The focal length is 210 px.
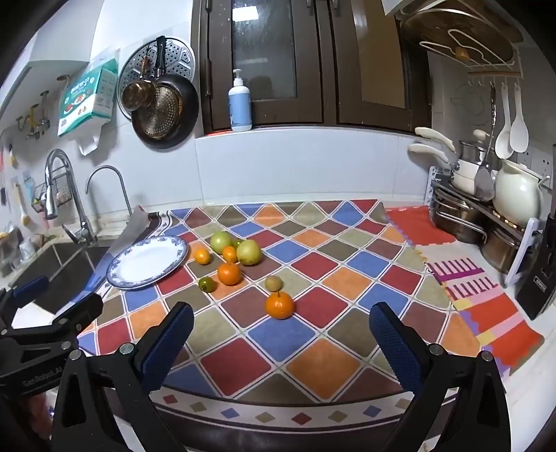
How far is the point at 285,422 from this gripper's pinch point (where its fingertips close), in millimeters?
156

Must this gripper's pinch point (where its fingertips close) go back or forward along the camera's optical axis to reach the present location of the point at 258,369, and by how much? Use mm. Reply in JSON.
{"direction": "forward", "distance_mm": 95}

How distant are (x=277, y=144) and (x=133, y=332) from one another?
1.774 ft

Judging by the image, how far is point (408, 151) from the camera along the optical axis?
53.1 cm

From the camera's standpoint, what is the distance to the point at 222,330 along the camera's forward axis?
0.279 metres

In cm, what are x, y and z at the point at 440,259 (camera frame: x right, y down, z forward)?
(36.6, 4.6, 39.1)

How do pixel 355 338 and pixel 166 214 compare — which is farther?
pixel 166 214

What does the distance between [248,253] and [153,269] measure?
22.0 centimetres

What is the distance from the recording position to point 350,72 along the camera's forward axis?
476 millimetres

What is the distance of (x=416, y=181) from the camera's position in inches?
22.70

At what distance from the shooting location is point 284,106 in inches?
21.36

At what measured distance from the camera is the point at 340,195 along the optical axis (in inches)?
23.85

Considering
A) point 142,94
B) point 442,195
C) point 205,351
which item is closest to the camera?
point 205,351

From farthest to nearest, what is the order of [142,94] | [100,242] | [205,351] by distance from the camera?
[100,242] → [142,94] → [205,351]

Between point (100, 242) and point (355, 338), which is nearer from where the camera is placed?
point (355, 338)

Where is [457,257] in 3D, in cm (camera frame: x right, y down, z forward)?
(42.8, 4.3, 38.8)

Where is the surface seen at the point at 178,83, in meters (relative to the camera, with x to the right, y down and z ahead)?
(-0.269, -0.408, 0.406)

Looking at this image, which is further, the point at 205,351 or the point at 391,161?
the point at 391,161

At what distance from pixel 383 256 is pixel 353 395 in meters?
0.305

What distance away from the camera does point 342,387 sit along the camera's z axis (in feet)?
0.638

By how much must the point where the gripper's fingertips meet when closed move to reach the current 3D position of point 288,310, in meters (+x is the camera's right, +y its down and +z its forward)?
(0.009, 0.063, 0.158)

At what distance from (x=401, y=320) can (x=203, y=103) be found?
2.352 ft

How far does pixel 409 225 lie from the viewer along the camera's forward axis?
20.84 inches

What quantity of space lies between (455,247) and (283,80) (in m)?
0.672

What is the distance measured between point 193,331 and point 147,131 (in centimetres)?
53.9

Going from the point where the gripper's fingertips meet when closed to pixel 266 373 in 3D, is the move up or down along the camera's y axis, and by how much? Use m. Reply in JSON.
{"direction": "down", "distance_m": 0.124}

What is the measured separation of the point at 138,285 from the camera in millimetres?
342
